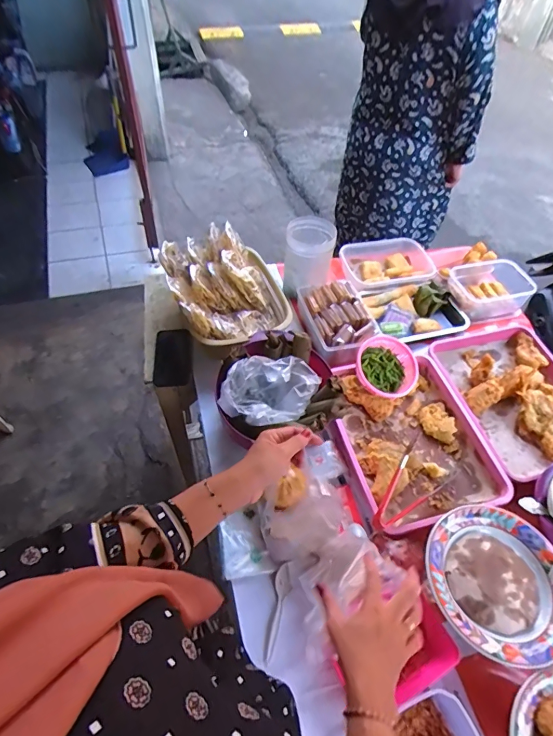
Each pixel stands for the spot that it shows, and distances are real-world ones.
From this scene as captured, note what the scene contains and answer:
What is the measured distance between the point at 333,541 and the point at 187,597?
0.305m

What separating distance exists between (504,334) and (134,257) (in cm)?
203.3

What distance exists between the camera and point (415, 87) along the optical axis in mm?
1198

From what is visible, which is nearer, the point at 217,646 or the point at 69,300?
the point at 217,646

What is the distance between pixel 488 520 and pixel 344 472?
25.4 cm

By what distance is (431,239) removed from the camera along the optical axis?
64.58 inches

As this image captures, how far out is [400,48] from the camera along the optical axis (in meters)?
1.160

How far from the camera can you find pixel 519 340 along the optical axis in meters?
0.976

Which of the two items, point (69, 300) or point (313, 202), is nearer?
point (69, 300)

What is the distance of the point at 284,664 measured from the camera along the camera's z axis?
60.6cm

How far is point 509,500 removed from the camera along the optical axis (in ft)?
2.420

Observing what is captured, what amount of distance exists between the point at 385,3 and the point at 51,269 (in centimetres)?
193.6

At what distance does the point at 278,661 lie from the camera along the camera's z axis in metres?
0.609

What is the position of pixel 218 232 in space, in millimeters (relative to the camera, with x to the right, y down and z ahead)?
(-145, -335, 1003)

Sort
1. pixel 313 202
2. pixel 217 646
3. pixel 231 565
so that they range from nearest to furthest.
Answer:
pixel 217 646 → pixel 231 565 → pixel 313 202

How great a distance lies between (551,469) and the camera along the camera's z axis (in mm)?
740

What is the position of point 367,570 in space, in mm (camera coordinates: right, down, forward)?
(120, 267, 534)

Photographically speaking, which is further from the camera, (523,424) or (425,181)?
(425,181)

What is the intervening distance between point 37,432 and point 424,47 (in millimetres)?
1870

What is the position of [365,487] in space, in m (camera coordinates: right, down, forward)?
(0.167, 0.226, 0.766)

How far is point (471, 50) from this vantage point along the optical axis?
3.597ft

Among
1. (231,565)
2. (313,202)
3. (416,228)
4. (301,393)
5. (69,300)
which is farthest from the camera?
(313,202)

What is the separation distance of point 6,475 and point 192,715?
1630mm
